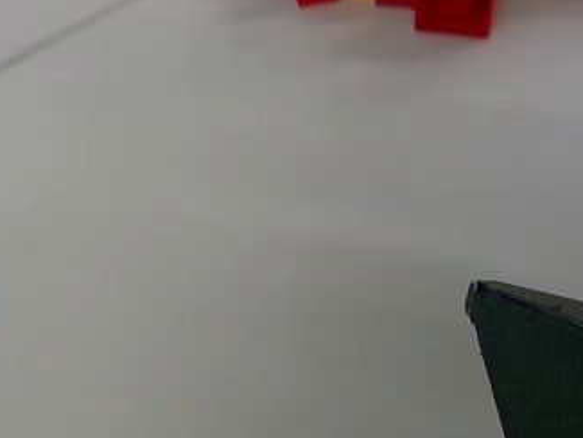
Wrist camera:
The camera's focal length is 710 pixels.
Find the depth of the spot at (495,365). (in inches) 4.0 inches
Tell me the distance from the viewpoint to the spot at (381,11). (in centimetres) 32.3 centimetres
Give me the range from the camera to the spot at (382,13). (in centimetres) 32.2 centimetres
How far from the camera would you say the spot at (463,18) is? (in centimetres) 29.8 centimetres
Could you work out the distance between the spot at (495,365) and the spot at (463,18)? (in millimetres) 225 millimetres
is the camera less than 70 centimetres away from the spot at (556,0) yes
